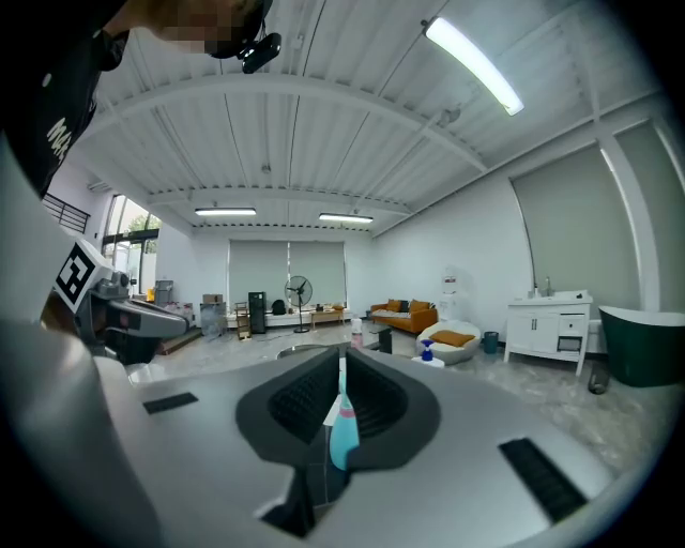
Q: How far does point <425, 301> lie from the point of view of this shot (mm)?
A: 3268 mm
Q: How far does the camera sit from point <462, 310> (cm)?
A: 236 cm
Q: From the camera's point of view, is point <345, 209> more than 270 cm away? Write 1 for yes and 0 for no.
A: 1
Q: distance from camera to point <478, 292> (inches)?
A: 85 in
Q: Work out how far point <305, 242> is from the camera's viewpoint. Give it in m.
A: 4.67 m
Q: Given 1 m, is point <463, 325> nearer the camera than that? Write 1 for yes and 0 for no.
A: 0
